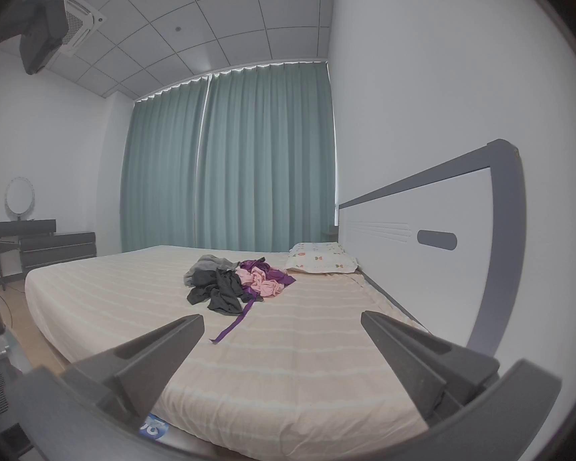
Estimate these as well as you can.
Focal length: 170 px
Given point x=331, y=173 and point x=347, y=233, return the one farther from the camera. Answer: point x=331, y=173
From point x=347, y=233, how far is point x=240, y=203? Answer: 129cm
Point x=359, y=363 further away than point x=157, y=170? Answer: no
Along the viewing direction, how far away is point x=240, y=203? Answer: 198cm
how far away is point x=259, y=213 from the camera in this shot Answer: 198cm
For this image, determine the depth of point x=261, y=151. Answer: 192cm
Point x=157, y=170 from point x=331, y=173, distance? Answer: 239cm
